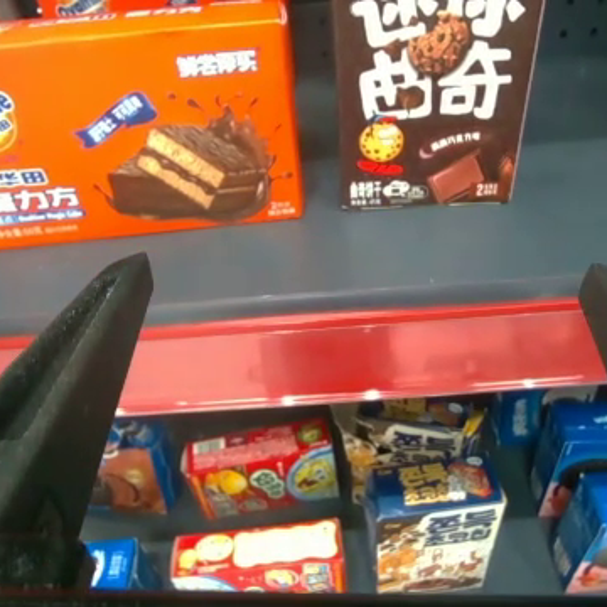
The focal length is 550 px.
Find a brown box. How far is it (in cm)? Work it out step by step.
Location: (435, 56)
Opposite edges: (339, 104), (525, 104)
Span in the image = 525 - 339 = 186 px
True span ≈ 8.3 cm
Depth = focal length * true span / span in the image = 550 * 8.3 / 186 = 24.5 cm
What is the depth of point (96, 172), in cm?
25.4
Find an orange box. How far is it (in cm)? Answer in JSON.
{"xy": [98, 123], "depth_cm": 23.8}
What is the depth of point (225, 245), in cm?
26.4
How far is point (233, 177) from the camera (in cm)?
25.8
